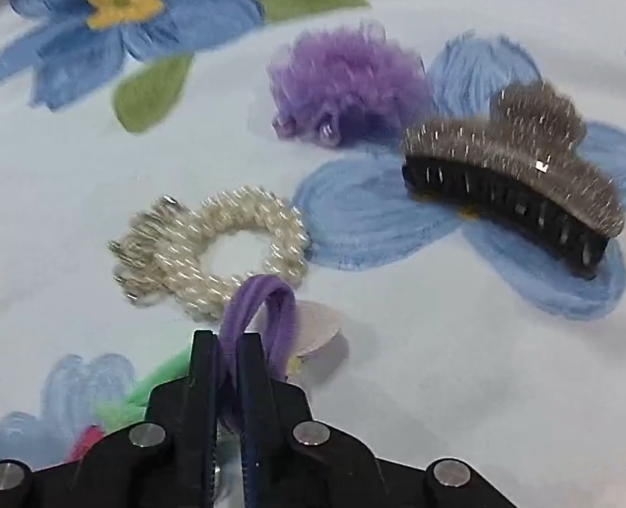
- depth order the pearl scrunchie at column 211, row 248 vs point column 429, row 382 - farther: The pearl scrunchie at column 211, row 248.
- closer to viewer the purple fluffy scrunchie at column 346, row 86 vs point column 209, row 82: The purple fluffy scrunchie at column 346, row 86.
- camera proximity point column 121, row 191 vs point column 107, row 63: Point column 121, row 191.
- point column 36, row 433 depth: 15 cm.
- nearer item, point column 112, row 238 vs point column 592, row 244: Point column 592, row 244.
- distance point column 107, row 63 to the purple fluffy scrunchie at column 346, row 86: 20 cm.
